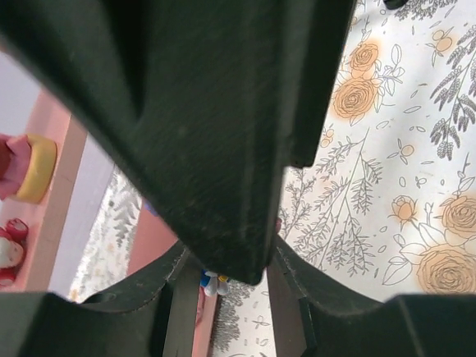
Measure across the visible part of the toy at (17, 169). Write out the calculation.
Actual size ≈ 4.5 cm
Endpoints: (17, 199), (18, 136)
Size in the image = sqrt((18 - 17)^2 + (199 - 136)^2) = 63 px
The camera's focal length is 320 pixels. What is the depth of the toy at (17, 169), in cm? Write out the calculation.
Depth = focal length * actual size / size in the image = 320 * 4.5 / 63 = 22.9 cm
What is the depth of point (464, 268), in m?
0.208
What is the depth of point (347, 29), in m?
0.091
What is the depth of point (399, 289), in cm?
23.3
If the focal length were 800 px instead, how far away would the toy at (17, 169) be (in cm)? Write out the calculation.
Depth = focal length * actual size / size in the image = 800 * 4.5 / 63 = 57.1 cm
